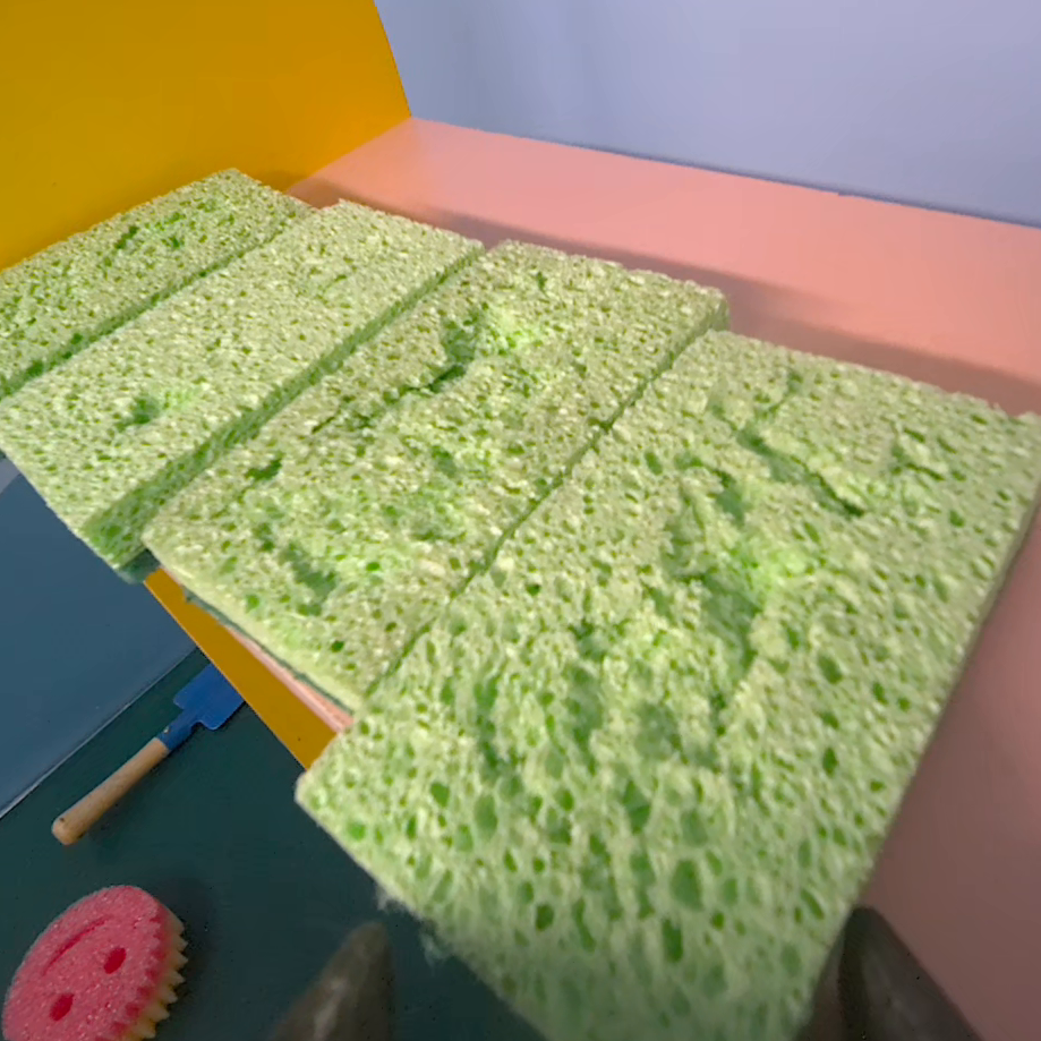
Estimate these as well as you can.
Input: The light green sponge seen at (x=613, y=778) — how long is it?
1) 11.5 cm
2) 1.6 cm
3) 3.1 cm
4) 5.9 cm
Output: 1)
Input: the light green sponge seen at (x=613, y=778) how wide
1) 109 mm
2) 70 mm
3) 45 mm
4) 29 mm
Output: 2)
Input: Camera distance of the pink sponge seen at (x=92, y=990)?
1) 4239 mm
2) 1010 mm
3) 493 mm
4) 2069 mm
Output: 3)
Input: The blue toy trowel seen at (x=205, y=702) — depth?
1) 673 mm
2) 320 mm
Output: 1)
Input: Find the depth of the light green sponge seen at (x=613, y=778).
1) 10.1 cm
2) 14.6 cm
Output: 1)
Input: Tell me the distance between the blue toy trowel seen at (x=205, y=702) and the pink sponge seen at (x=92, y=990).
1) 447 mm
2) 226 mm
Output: 2)
